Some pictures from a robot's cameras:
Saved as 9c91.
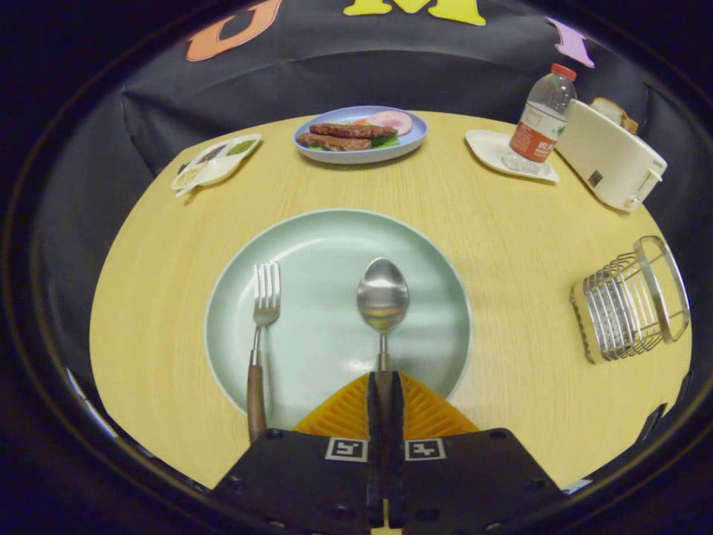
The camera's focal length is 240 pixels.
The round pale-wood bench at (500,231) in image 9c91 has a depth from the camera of nine inches.
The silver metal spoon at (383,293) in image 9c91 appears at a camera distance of seven inches.
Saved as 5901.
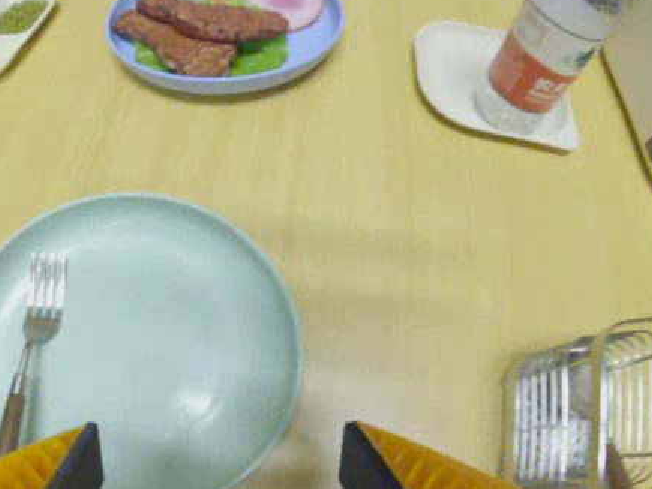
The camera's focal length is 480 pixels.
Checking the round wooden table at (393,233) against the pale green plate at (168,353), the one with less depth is the pale green plate.
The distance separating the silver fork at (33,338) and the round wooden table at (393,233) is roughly nine inches.
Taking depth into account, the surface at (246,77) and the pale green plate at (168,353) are nine inches apart.
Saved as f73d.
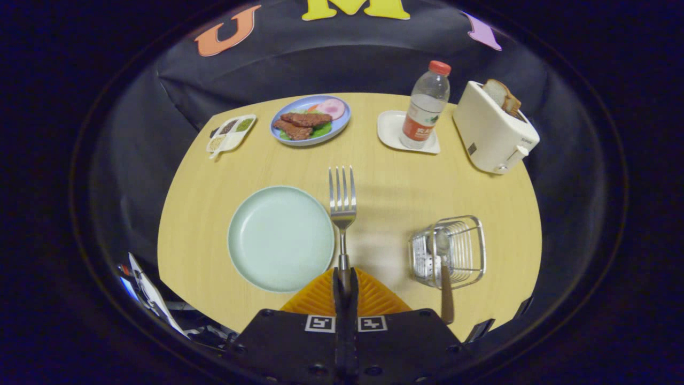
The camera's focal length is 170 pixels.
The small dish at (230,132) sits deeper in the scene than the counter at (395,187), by four inches.
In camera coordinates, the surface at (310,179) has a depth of thirteen inches.
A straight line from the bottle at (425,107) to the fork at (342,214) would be nine inches long.
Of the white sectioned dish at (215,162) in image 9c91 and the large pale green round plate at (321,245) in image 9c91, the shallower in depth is the large pale green round plate.
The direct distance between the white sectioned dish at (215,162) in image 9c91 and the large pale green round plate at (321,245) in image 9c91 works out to thirteen inches.
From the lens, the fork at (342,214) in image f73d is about seven inches away.
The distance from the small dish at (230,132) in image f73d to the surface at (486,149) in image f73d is twenty-six inches.
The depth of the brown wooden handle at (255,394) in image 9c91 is five inches.
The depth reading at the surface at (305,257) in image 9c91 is eight inches.
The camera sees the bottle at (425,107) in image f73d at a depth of nine inches.
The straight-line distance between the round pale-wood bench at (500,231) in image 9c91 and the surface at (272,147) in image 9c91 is sixteen inches.
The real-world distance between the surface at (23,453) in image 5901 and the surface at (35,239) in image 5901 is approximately eight inches.
